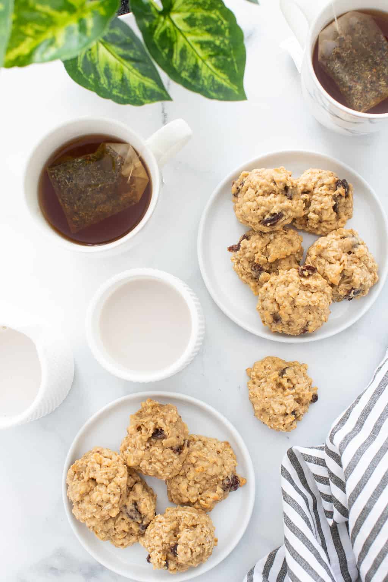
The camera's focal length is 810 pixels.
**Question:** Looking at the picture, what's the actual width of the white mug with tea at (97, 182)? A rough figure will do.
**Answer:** 10 centimetres

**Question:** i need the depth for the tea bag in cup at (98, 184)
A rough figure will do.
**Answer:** 56 centimetres

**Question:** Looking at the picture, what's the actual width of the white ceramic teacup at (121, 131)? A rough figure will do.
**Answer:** 9 centimetres

